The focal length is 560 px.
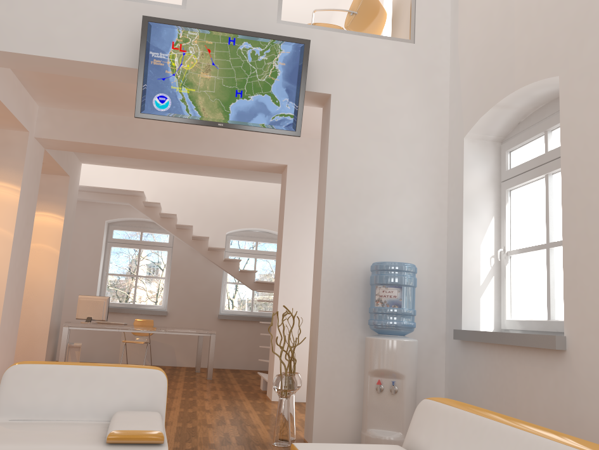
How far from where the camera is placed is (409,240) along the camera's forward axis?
4929 mm

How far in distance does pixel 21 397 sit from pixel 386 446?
1.99 metres

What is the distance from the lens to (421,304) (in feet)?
15.9

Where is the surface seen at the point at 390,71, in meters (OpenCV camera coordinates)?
(0.84, -1.41, 5.15)

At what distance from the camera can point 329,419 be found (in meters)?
4.57

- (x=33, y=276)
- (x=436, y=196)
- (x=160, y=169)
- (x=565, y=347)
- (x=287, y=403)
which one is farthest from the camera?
(x=160, y=169)

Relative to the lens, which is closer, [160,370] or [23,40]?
[160,370]

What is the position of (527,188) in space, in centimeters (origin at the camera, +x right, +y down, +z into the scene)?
(197, -31, 487)

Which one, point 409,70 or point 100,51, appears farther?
point 409,70

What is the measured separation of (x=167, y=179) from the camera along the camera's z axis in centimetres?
1102

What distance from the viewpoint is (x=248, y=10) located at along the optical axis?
4987 mm

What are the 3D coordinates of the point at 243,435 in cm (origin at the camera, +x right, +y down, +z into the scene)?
(-48, 179, 481)

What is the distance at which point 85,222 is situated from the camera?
34.8ft

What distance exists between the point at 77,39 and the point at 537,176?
3866 mm

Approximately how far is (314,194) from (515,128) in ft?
10.4

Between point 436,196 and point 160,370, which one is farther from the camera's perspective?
point 436,196

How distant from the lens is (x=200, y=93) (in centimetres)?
466

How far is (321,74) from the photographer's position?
16.5 feet

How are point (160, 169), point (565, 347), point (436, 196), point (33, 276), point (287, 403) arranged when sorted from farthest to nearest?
1. point (160, 169)
2. point (33, 276)
3. point (436, 196)
4. point (287, 403)
5. point (565, 347)

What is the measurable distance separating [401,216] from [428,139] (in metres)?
0.76

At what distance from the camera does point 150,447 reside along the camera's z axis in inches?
107

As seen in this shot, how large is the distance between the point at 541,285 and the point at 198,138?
446cm

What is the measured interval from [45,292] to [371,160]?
233 inches
